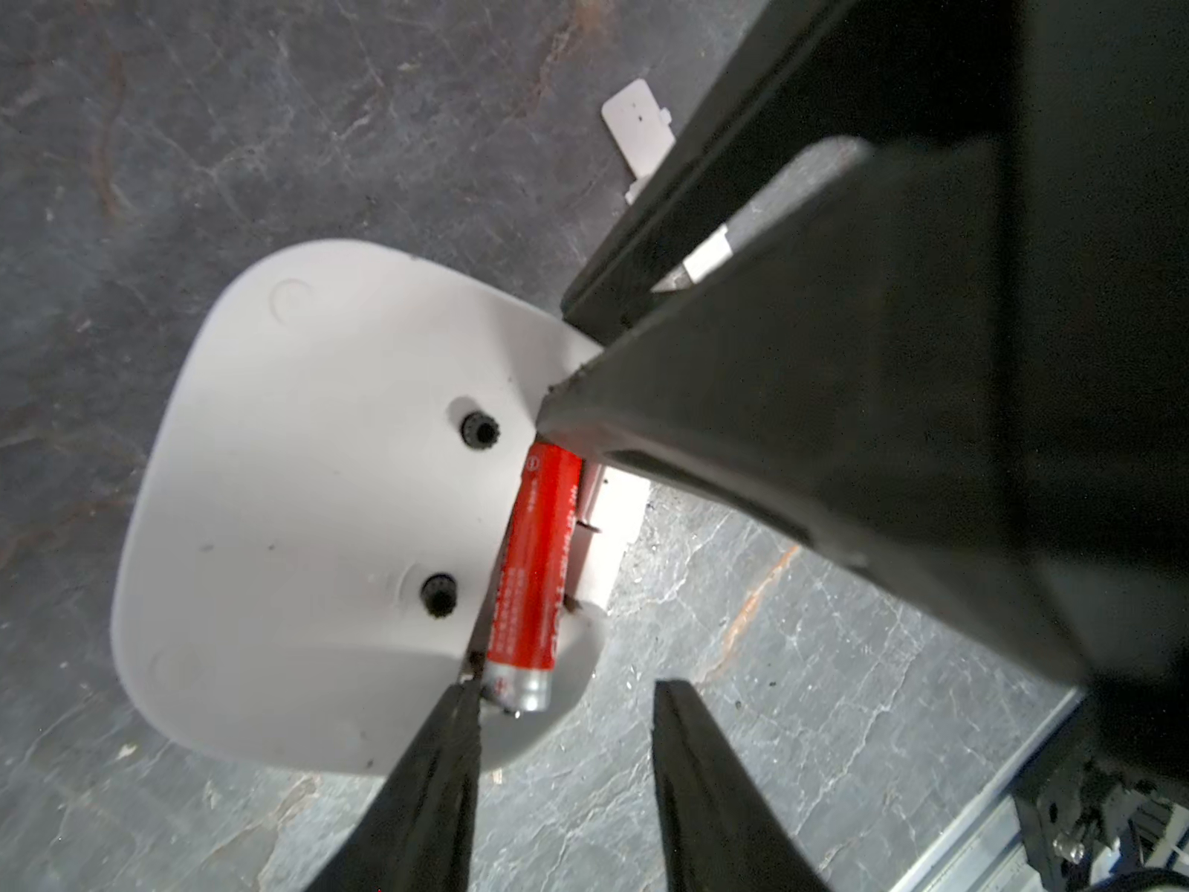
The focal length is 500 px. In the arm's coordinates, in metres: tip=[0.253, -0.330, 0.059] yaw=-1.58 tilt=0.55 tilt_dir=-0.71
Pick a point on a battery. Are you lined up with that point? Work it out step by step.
Battery: at (533, 565)
Going straight down, the gripper lands at: (548, 707)
Offset right in the picture: about -0.003 m
Offset up in the picture: about 0.027 m
Picture right, in the arm's axes = (cos(yaw), sin(yaw)) = (cos(-1.58), sin(-1.58)) = (-0.009, -1.000)
Picture up, in the arm's axes = (-sin(yaw), cos(yaw)) = (1.000, -0.009)
Move = offset right * picture right + offset up * picture up = -0.003 * (-0.009, -1.000) + 0.027 * (1.000, -0.009) = (0.027, 0.003) m
New position = tip + move = (0.253, -0.330) + (0.027, 0.003) = (0.280, -0.327) m
Distance to move = sqrt(0.027^2 + 0.003^2) = 0.027 m
Lined up (within 0.02 m)? 0.027 >= 0.02, so no
